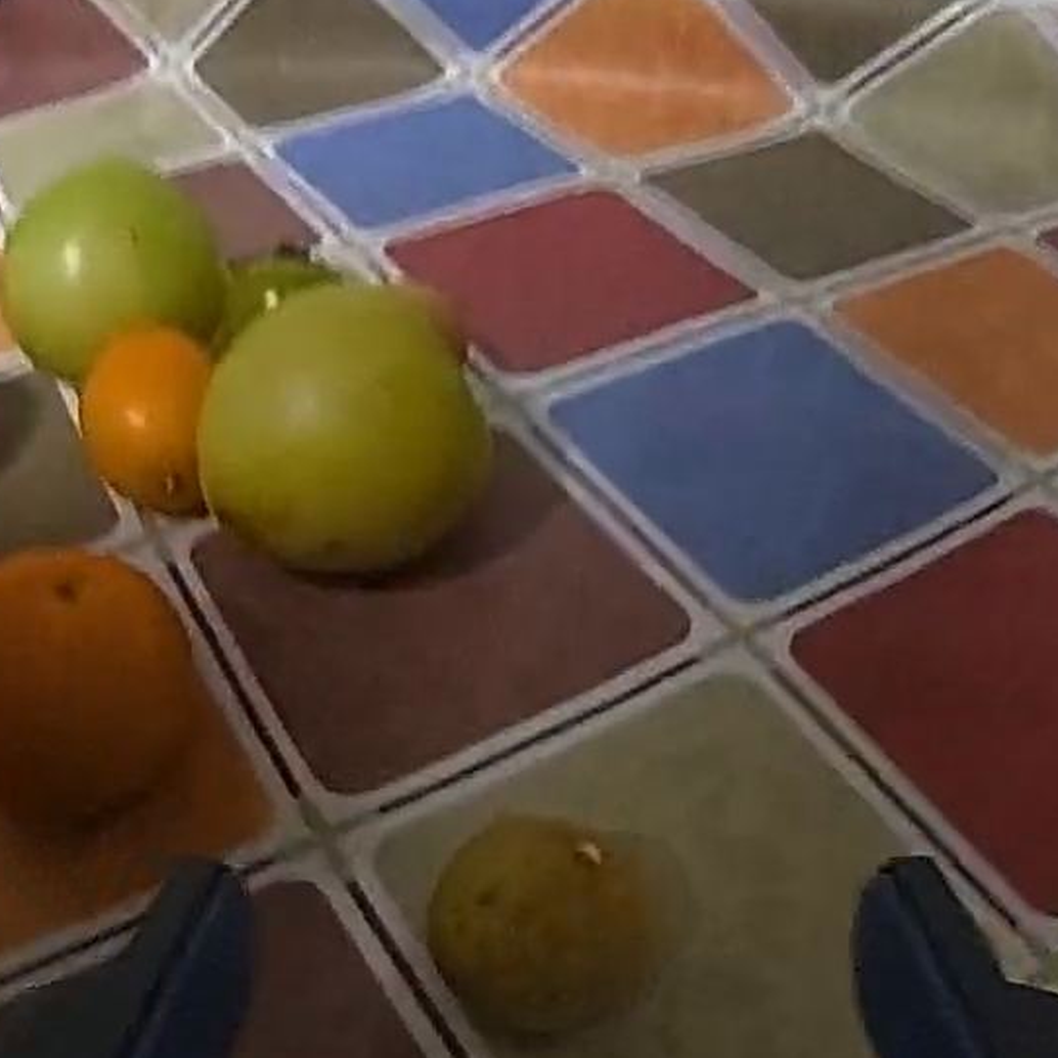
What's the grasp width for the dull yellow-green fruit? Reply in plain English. The dull yellow-green fruit is approximately 30 mm in width.
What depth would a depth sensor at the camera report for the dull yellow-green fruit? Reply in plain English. The dull yellow-green fruit appears at a camera distance of 141 mm.
